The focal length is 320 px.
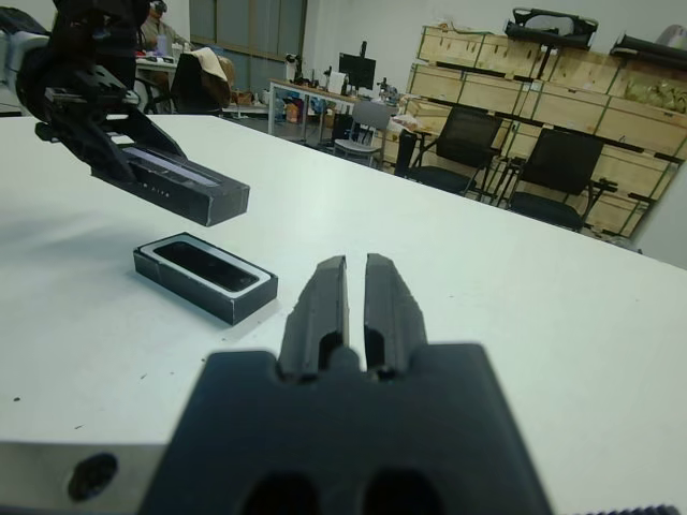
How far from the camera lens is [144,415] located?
0.162 m

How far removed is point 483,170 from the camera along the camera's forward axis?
266.0 centimetres

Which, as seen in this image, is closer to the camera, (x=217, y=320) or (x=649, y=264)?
(x=217, y=320)

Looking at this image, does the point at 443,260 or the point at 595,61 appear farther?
the point at 595,61

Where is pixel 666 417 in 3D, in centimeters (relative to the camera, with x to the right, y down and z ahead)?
(23.6, 10.8, 23.3)

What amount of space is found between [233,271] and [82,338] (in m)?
0.100

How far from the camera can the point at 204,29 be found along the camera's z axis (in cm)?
381.0

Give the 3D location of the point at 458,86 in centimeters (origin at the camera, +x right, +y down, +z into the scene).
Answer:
(90.9, -164.7, 276.9)

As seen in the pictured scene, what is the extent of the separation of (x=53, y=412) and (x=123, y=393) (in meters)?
0.031

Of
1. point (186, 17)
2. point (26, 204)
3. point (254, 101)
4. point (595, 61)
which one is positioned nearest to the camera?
point (26, 204)

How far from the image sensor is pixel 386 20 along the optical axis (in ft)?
11.978

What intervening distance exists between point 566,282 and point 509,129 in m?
2.676

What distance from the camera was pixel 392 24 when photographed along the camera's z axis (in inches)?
142.61

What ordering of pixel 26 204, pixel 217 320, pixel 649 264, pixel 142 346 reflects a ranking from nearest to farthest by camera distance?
pixel 142 346
pixel 217 320
pixel 26 204
pixel 649 264

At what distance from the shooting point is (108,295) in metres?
0.230

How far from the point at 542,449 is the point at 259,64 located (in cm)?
537.2

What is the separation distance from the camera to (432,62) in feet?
9.404

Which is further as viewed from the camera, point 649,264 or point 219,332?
point 649,264

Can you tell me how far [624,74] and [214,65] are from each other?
109.04 inches

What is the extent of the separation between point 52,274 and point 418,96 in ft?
11.150

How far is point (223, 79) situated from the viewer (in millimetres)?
2193

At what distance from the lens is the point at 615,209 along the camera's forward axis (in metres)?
2.293

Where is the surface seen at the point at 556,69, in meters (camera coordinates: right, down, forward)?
(1.477, -1.508, 2.298)
